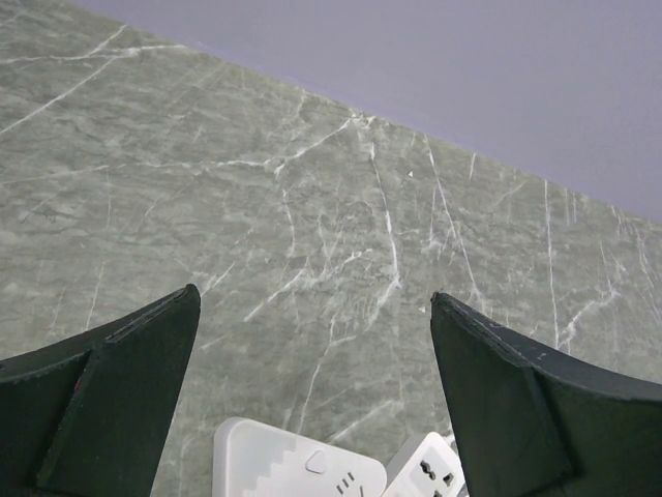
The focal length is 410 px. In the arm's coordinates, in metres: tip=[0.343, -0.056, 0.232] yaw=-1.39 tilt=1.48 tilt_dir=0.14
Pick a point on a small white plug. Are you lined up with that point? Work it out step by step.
Small white plug: pixel (426, 468)
Spot straight below the gripper: (212, 414)
Offset right in the image ≈ 0.174 m
Offset up in the image ≈ -0.032 m
Image right, in the arm's axes = (cos(yaw), sin(yaw)) = (cos(-1.39), sin(-1.39)) = (0.180, -0.984)
Image up, in the arm's axes = (-sin(yaw), cos(yaw)) = (0.984, 0.180)
Move = offset right * image right + offset up * image up = 0.174 * (0.180, -0.984) + (-0.032) * (0.984, 0.180) = (0.000, -0.177) m
Goal = tip + move = (0.343, -0.056) + (0.000, -0.177) = (0.343, -0.233) m
Length of the move = sqrt(0.000^2 + (-0.177)^2) = 0.177 m
Lined up (within 0.02 m)? 0.177 >= 0.02, so no
